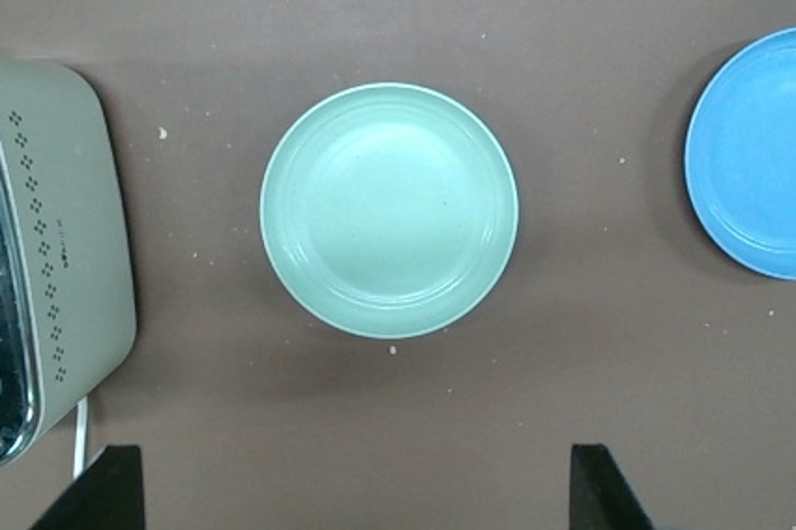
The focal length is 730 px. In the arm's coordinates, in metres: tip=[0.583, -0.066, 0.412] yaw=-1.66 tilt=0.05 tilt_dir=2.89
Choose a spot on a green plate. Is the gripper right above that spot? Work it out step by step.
Green plate: pixel (388, 188)
Spot straight below the gripper: (396, 194)
Offset right in the image ≈ -0.006 m
Offset up in the image ≈ 0.004 m
Image right, in the arm's axes = (cos(yaw), sin(yaw)) = (cos(-1.66), sin(-1.66)) = (-0.089, -0.996)
Image up, in the arm's axes = (-sin(yaw), cos(yaw)) = (0.996, -0.089)
Move = offset right × image right + offset up × image up = -0.006 × (-0.089, -0.996) + 0.004 × (0.996, -0.089) = (0.005, 0.006) m
New position = tip + move = (0.583, -0.066) + (0.005, 0.006) = (0.588, -0.060) m
Distance to move = √(0.005² + 0.006²) = 0.008 m
Lined up (within 0.02 m)? 0.008 < 0.02, so yes
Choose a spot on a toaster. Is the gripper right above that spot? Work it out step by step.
Toaster: pixel (10, 130)
Spot straight below the gripper: (396, 194)
Offset right in the image ≈ -0.222 m
Offset up in the image ≈ 0.064 m
Image right, in the arm's axes = (cos(yaw), sin(yaw)) = (cos(-1.66), sin(-1.66)) = (-0.089, -0.996)
Image up, in the arm's axes = (-sin(yaw), cos(yaw)) = (0.996, -0.089)
Move = offset right × image right + offset up × image up = -0.222 × (-0.089, -0.996) + 0.064 × (0.996, -0.089) = (0.084, 0.215) m
New position = tip + move = (0.583, -0.066) + (0.084, 0.215) = (0.667, 0.149) m
Distance to move = √(0.084² + 0.215²) = 0.231 m
Lined up (within 0.02 m)? 0.231 ≥ 0.02, so no
